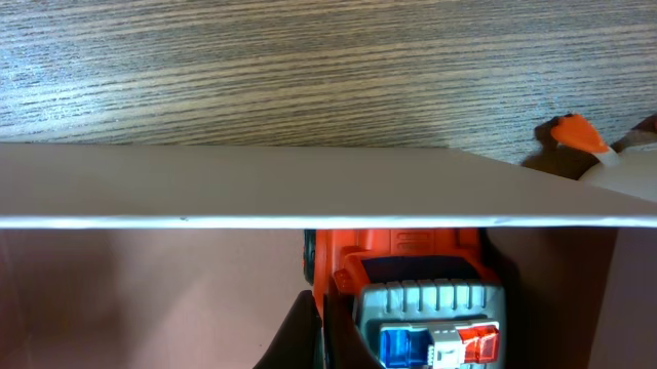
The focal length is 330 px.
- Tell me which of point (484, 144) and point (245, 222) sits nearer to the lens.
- Point (245, 222).
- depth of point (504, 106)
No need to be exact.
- Close to 144 mm.
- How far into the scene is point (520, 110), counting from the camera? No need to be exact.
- It's roughly 145 mm from the lens.
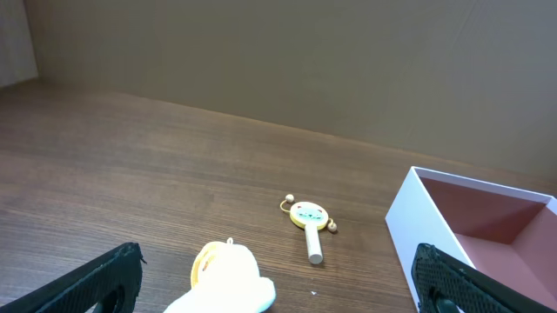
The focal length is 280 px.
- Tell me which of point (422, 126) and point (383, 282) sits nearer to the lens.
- Point (383, 282).
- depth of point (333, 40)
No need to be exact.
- Close to 532 mm.
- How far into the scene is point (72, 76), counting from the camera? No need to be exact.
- It's roughly 601 mm from the lens.
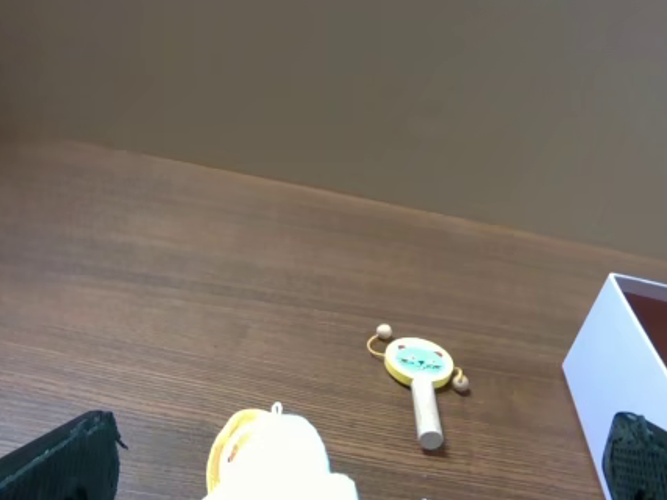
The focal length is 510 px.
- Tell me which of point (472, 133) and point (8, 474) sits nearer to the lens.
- Point (8, 474).
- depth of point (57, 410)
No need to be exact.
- Close to 295 mm.
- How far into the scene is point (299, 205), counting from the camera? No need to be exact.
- It's roughly 575 mm from the lens.
